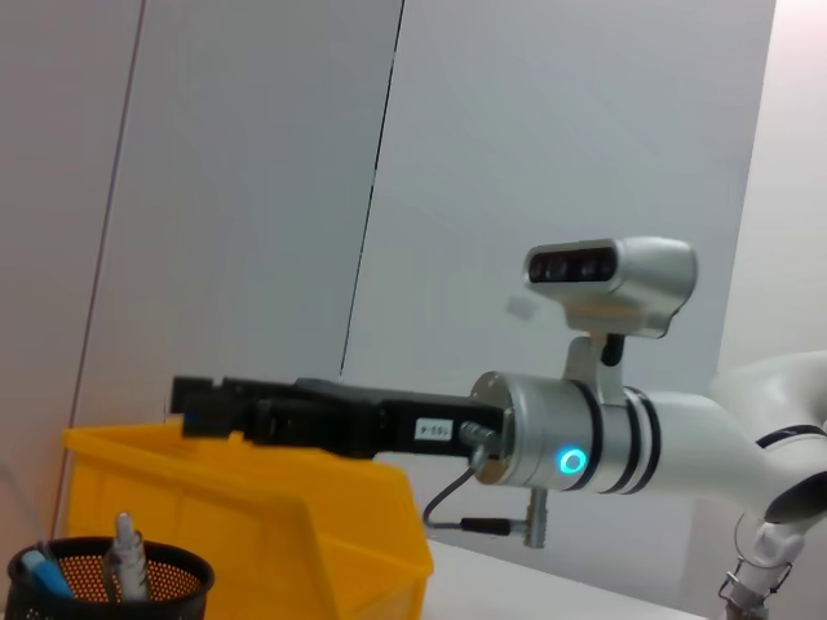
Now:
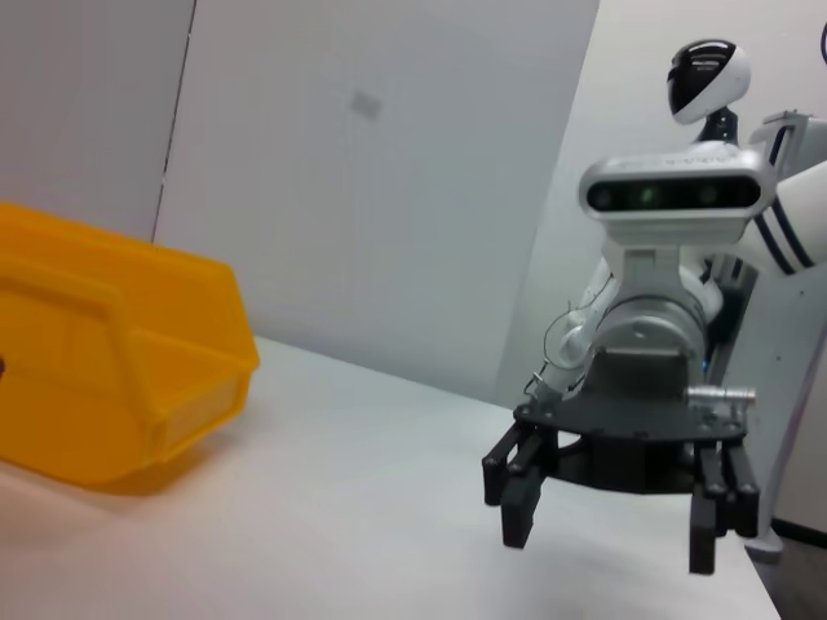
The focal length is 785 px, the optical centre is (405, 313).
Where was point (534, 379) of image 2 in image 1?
[729, 580]
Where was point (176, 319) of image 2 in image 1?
[355, 525]
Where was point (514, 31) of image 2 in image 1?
[661, 231]
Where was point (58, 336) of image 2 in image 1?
[256, 546]
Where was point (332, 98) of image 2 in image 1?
[490, 306]
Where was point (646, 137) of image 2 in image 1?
[819, 312]
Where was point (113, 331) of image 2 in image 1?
[303, 540]
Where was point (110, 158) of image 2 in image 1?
[294, 374]
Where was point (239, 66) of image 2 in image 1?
[405, 285]
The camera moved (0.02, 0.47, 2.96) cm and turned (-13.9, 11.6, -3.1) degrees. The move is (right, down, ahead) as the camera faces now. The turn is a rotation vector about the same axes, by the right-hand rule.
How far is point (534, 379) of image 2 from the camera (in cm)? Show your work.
In image 1: (729, 580)
Lens distortion: small
With the camera's turn undone = (729, 580) rotated by (13.9, -11.6, 3.1) degrees = (535, 382)
Shift in y = 382 − 379 = 3 px, too small to triangulate
Depth by eye ≈ 202.4 cm
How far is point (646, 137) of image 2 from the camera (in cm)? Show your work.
In image 1: (819, 312)
Lens distortion: small
With the camera's turn undone = (819, 312) rotated by (13.9, -11.6, 3.1) degrees = (645, 142)
Shift in y = 142 − 137 = 5 px, too small to triangulate
Depth by eye ≈ 222.8 cm
